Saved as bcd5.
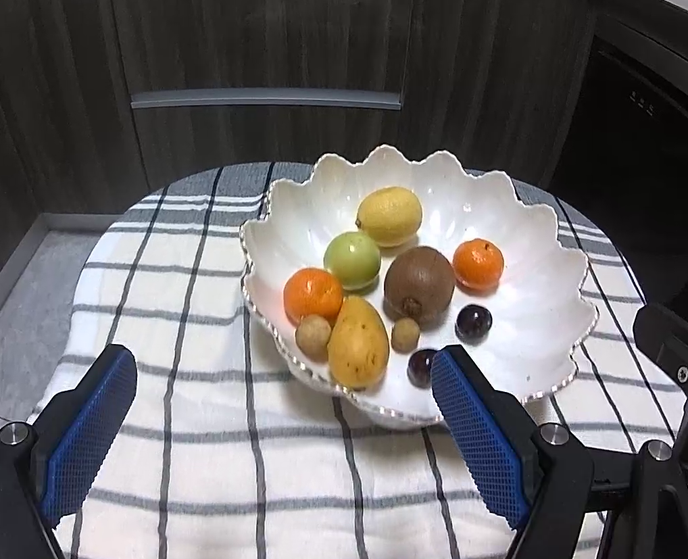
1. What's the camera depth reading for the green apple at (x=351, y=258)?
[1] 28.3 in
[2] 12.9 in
2
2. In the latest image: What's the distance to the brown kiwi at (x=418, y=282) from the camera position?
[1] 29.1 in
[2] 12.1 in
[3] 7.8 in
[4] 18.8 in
2
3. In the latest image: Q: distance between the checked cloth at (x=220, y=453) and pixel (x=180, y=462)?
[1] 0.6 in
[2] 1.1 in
2
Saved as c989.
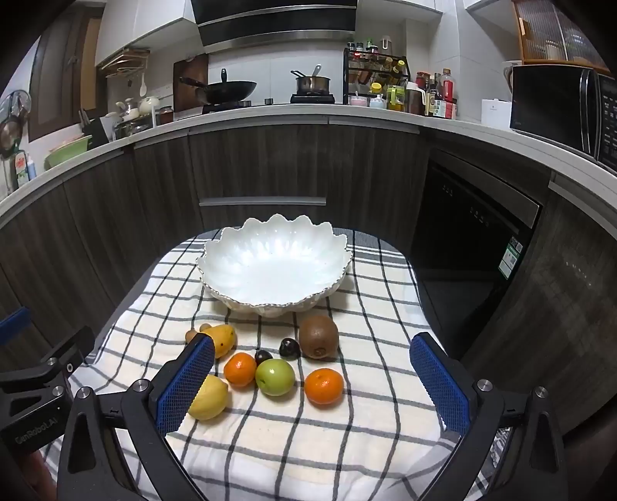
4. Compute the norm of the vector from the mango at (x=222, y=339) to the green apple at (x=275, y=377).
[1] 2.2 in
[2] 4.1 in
2
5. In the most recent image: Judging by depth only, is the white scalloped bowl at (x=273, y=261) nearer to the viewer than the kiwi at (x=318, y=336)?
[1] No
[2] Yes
1
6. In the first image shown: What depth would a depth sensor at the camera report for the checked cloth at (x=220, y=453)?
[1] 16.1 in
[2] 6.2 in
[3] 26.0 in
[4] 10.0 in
4
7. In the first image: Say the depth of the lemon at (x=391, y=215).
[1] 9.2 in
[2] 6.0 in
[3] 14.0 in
3
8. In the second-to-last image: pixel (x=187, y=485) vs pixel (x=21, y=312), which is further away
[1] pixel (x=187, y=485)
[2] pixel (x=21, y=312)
2
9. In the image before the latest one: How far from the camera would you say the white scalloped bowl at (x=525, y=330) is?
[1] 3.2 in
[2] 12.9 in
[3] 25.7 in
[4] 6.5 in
2
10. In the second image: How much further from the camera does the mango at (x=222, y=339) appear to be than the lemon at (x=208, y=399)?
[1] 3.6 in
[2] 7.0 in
1
